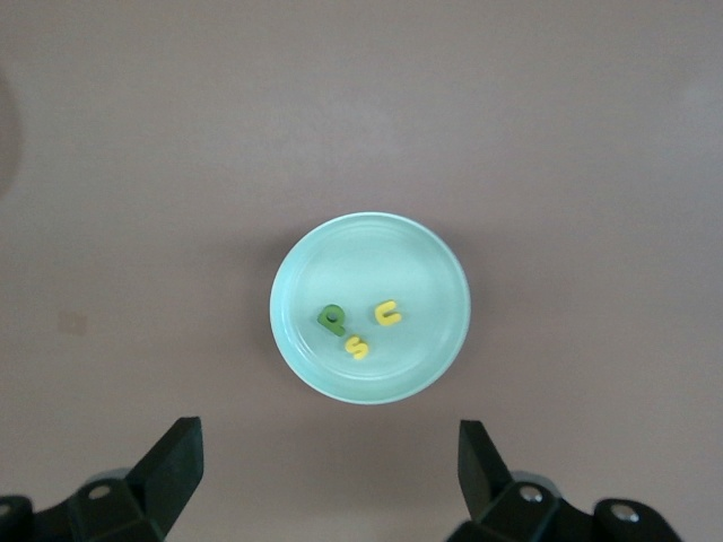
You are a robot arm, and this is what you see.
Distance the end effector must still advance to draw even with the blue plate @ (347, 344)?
29.5 centimeters
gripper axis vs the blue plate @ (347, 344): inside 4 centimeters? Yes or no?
No
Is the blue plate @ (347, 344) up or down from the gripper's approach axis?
Down
